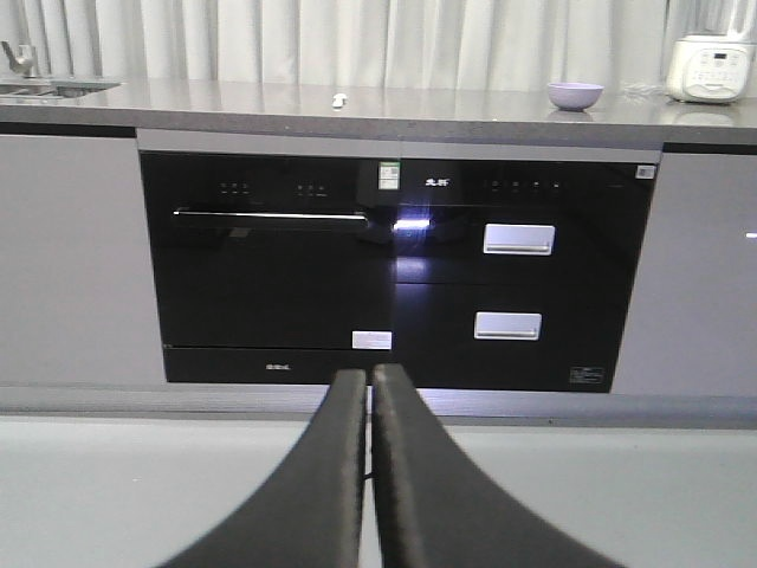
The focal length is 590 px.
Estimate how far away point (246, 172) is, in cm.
133.1
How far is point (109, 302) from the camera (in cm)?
144.7
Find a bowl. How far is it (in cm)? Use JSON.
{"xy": [565, 95], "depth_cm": 141.1}
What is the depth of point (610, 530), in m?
1.262
